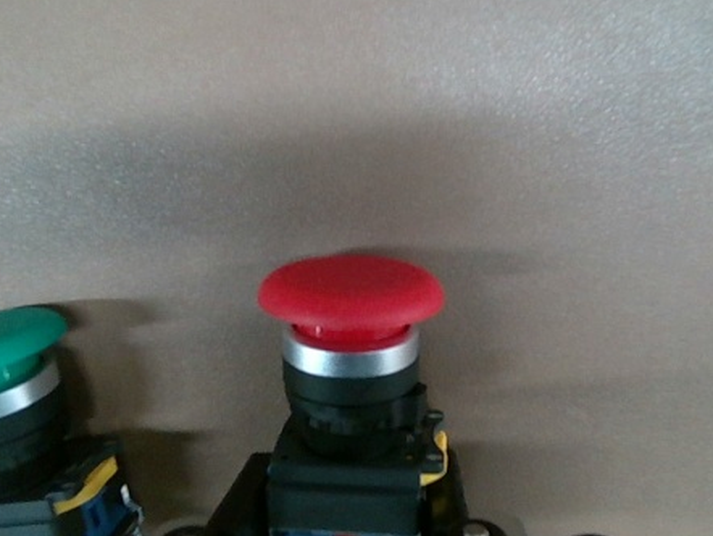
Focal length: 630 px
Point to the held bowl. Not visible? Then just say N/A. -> N/A
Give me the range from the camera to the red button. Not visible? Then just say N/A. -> Maybe 12.9 centimetres.
